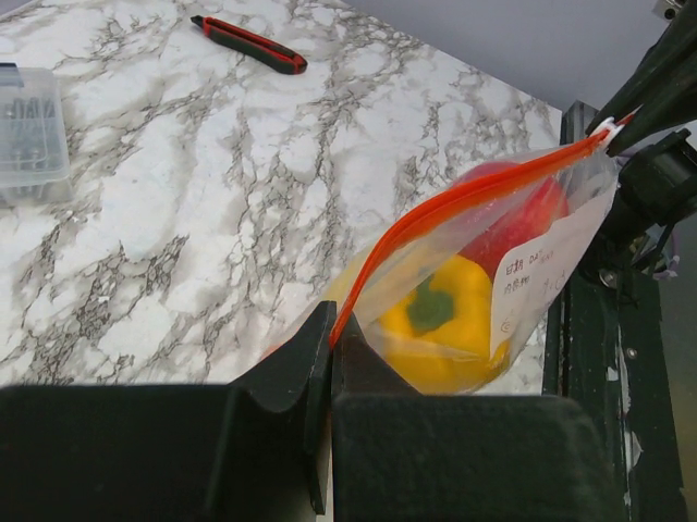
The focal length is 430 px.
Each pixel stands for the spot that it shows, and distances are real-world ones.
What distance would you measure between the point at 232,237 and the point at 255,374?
0.344 m

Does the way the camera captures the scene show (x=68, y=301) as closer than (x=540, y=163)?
No

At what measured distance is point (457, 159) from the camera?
22.89 inches

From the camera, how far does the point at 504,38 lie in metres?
0.717

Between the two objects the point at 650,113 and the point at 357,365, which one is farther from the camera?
the point at 650,113

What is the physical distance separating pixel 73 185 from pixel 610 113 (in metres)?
0.430

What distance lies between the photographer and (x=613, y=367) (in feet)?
1.515

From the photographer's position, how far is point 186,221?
1.338 ft

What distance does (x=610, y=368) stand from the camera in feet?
1.509

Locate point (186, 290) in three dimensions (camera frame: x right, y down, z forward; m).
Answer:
(-0.144, 0.022, 0.371)

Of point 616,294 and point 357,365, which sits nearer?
point 357,365

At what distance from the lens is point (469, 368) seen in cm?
20.4

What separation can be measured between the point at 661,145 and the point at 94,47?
661 millimetres

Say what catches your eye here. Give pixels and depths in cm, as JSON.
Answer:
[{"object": "red knife", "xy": [248, 45], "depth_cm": 56.2}]

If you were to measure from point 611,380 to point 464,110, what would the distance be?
426mm

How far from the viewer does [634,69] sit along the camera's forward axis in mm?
695

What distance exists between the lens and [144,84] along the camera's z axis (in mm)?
490

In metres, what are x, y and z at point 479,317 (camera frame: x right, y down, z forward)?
(0.061, 0.024, 0.202)
